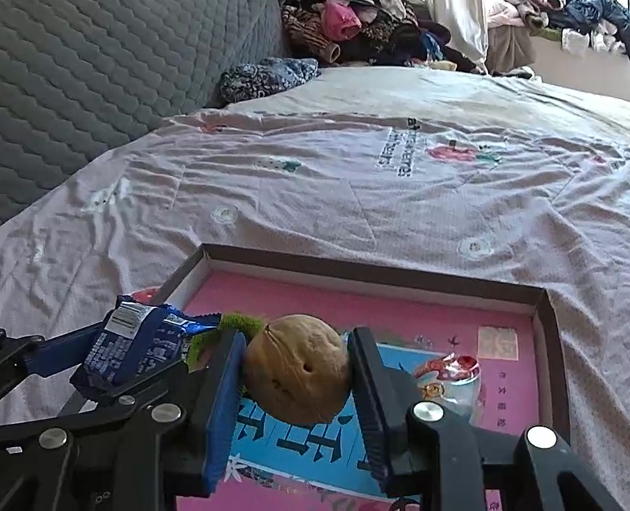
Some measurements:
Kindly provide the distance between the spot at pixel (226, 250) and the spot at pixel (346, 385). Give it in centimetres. I get 25.8cm.
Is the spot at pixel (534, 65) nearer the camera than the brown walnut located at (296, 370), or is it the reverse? The brown walnut located at (296, 370) is in front.
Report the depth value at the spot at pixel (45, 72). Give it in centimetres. Maybe 56.0cm.
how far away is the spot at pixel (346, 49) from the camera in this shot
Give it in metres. The spot at pixel (346, 49) sits about 1.479m away.
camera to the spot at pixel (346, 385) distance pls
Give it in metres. About 0.108m.
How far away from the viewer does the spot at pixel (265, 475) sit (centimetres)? It's 19.9cm away.
